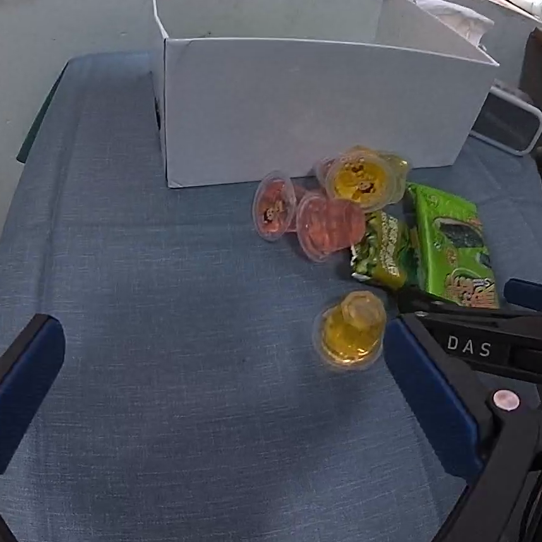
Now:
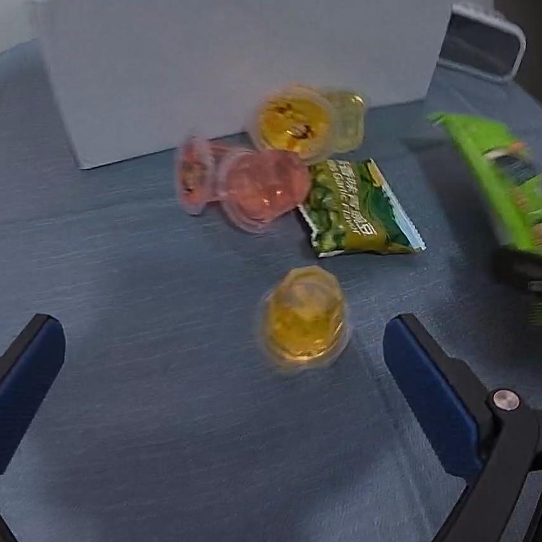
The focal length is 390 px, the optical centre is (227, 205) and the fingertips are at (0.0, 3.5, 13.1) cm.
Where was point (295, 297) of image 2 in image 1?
[350, 313]
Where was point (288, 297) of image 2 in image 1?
[344, 313]
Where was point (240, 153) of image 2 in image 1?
[313, 196]
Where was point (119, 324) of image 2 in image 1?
[200, 322]
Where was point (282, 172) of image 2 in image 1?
[346, 217]
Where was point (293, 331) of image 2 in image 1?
[343, 340]
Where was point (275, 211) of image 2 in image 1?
[333, 246]
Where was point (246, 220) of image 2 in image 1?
[313, 250]
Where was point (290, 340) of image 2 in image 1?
[340, 346]
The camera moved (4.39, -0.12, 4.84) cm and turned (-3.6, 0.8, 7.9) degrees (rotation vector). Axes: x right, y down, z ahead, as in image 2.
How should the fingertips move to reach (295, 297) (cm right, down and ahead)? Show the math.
Same point in image 1: (350, 313)
Lens distortion: too large to triangulate
Estimated depth ≈ 15.7 cm
Right of the camera = (x − centre x) × depth / focal length = (295 − 227) × 15.7 / 390 = 2.7 cm
Down from the camera = (y − centre y) × depth / focal length = (297 − 205) × 15.7 / 390 = 3.7 cm
From the fingertips = (right, down, depth) − fingertips = (2.7, 3.7, 15.7) − (0.0, 3.5, 13.1) = (2.7, 0.2, 2.6) cm
Between the fingers? no
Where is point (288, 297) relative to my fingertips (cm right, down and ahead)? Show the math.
Same point in image 1: (344, 313)
Lens distortion: too large to triangulate
Estimated depth ≈ 15.7 cm
Right of the camera = (x − centre x) × depth / focal length = (288 − 227) × 15.7 / 390 = 2.5 cm
Down from the camera = (y − centre y) × depth / focal length = (297 − 205) × 15.7 / 390 = 3.7 cm
From the fingertips = (right, down, depth) − fingertips = (2.5, 3.7, 15.7) − (0.0, 3.5, 13.1) = (2.5, 0.2, 2.6) cm
Between the fingers? no
